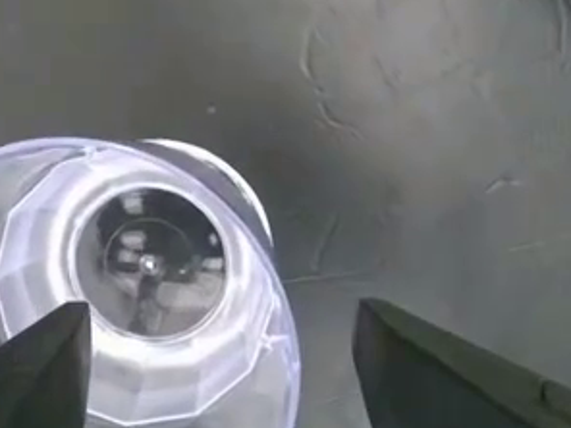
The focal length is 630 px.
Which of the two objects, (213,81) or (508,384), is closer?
(508,384)

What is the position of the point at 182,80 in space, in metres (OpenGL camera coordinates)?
(-0.029, 0.038, -0.174)

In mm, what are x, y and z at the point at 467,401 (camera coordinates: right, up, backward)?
(21, -22, -78)

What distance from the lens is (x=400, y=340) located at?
0.302ft

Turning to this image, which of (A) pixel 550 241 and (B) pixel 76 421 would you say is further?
(A) pixel 550 241

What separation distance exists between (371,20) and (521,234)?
7.1 cm

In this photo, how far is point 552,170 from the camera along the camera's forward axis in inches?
7.12

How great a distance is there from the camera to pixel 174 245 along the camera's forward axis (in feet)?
0.51

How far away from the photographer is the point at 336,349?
0.616 feet

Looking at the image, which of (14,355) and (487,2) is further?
(487,2)

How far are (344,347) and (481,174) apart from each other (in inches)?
2.40

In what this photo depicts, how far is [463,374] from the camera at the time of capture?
80 mm

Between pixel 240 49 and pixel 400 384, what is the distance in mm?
110

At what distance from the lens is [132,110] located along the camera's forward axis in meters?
0.17

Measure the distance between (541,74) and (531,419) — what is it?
0.418 feet

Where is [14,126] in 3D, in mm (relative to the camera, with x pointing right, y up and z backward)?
(-81, 26, -175)

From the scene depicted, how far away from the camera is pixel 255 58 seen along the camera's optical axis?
174 millimetres

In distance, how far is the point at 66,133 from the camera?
6.91 inches

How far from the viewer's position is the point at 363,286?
0.18m

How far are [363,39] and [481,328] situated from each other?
3.41 inches

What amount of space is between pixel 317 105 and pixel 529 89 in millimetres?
54
